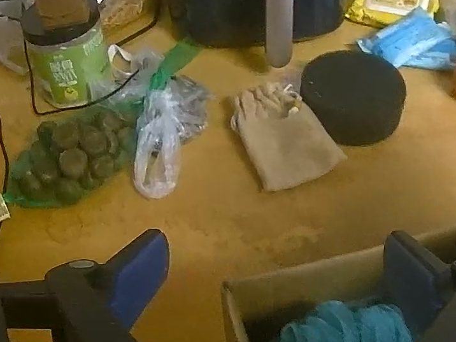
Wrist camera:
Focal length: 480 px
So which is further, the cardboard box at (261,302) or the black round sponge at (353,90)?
The black round sponge.
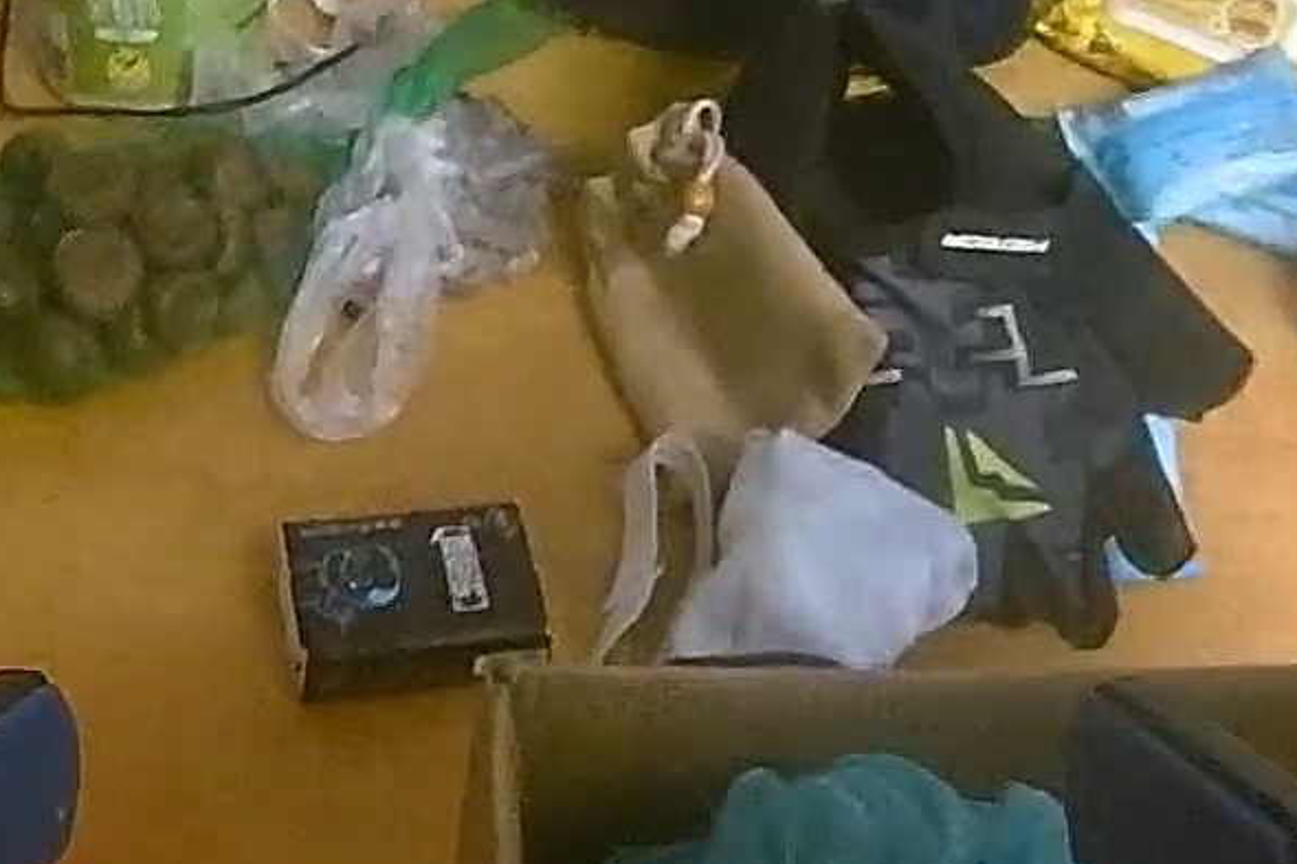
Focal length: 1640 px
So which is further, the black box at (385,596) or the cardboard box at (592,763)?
The black box.
